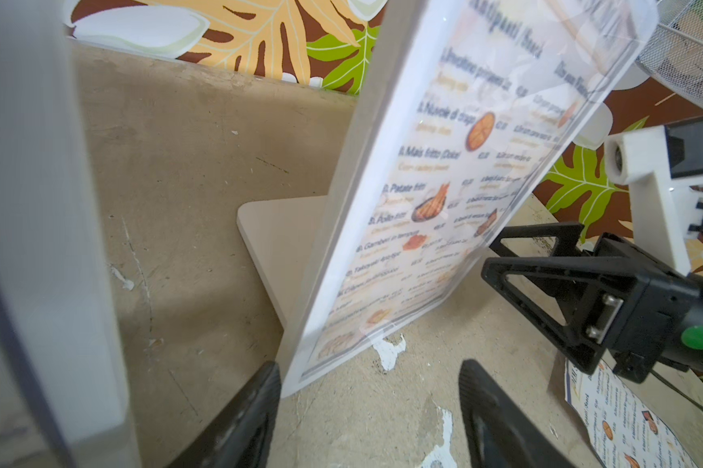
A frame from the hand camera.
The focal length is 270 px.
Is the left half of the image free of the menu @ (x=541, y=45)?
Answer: yes
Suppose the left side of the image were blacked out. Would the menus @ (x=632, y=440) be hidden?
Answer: no
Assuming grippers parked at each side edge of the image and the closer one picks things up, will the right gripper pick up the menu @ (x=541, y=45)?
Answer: yes
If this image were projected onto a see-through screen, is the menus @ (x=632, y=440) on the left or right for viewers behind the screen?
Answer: left
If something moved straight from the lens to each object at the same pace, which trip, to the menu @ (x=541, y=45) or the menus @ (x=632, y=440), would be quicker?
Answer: the menu
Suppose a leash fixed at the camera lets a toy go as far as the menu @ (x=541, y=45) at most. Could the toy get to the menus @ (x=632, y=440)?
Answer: no
